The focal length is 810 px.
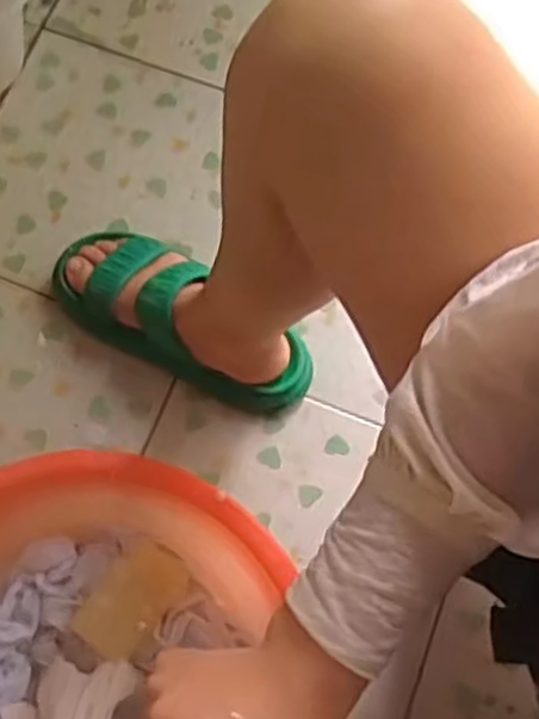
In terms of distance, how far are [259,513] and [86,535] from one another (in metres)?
0.168

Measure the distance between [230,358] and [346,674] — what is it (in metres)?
0.394

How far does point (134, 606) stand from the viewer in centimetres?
65.0

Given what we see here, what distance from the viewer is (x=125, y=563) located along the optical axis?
663mm

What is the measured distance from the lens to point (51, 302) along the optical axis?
79.0 cm

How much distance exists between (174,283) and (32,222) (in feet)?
0.682

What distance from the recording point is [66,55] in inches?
35.53

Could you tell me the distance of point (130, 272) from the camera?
30.03 inches

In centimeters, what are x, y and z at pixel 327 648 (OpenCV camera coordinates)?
(2.5, 13.2, 36.9)

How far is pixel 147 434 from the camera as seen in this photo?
30.11 inches

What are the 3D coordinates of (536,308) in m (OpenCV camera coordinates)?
(0.103, -0.019, 0.343)

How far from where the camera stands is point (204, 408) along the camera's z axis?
0.778m

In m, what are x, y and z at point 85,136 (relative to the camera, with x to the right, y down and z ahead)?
(-0.203, -0.240, 0.879)

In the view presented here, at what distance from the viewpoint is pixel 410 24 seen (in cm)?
37.1

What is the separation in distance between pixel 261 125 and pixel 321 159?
0.036 meters

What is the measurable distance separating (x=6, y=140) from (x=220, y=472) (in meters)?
0.430

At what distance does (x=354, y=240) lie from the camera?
418mm

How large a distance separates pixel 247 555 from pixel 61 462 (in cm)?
16.6
